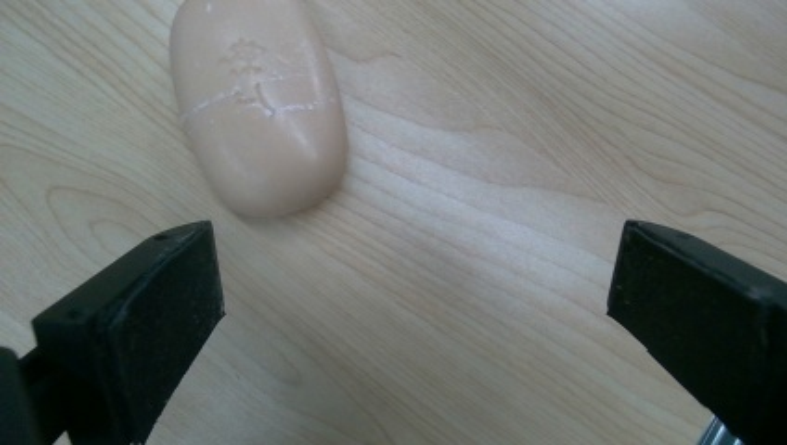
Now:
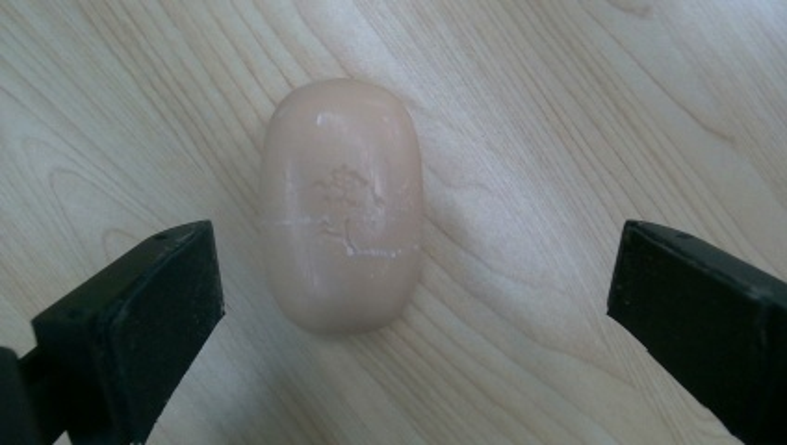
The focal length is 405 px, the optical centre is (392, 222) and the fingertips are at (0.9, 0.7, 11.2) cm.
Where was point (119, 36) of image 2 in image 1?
[24, 13]
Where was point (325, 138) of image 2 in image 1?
[218, 20]
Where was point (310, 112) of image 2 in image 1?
[200, 3]
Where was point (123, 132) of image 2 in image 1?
[45, 96]
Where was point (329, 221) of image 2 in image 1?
[241, 90]
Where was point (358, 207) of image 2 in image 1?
[264, 71]
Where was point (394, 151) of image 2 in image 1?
[284, 16]
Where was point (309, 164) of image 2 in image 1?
[209, 46]
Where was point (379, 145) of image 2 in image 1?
[269, 14]
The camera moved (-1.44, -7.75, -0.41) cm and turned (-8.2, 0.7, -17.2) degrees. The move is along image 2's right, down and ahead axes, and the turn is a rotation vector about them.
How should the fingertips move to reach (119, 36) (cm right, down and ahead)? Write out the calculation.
In image 1: (24, 13)
Lens distortion: small
Without the rotation = (24, 13) rotated by (8.2, -0.7, 17.2) degrees = (70, -187)
Disparity in y = -187 − 36 = -223 px
Pixels from centre = -187 − 222 = -409 px
Depth = (focal length × move down − pixels from centre × move ahead) ÷ disparity = (405 × (-7.75) − (-409) × (-0.41)) ÷ (-223) = (-3138.75 − 167.69) ÷ (-223) = -3306.44 ÷ (-223) = 14.8 cm
Right of the camera ≈ -10.1 cm
Down from the camera ≈ -6.9 cm
From the fingertips = (right, down, depth) − fingertips = (-10.1, -6.9, 14.8) − (0.9, 0.7, 11.2) = (-11.0, -7.6, 3.6) cm
Between the fingers? no
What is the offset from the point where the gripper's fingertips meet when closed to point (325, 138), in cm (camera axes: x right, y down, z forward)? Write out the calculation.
In image 1: (218, 20)
Lens distortion: small
Without the rotation = (218, 20) rotated by (8.2, -0.7, 17.2) degrees = (279, -109)
Disparity in y = -109 − 138 = -247 px
Pixels from centre = -109 − 222 = -331 px
Depth = (focal length × move down − pixels from centre × move ahead) ÷ disparity = (405 × (-7.75) − (-331) × (-0.41)) ÷ (-247) = (-3138.75 − 135.71) ÷ (-247) = -3274.46 ÷ (-247) = 13.3 cm
Right of the camera = (x − centre x) × depth ÷ focal length = (325 − 392) × 13.3 ÷ 405 = -2.2 cm
Down from the camera = (y − centre y) × depth ÷ focal length = (138 − 222) × 13.3 ÷ 405 = -2.8 cm
From the fingertips = (right, down, depth) − fingertips = (-2.2, -2.8, 13.3) − (0.9, 0.7, 11.2) = (-3.1, -3.5, 2.1) cm
Between the fingers? no
